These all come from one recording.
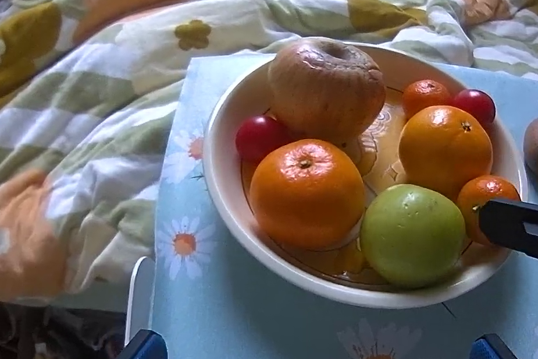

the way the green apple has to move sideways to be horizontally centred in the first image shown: left.
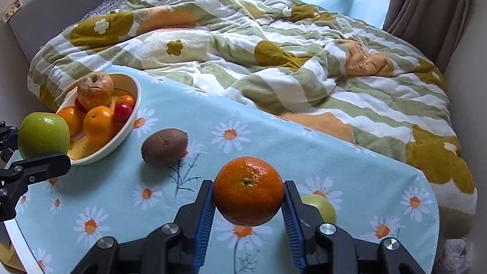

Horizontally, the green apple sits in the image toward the right.
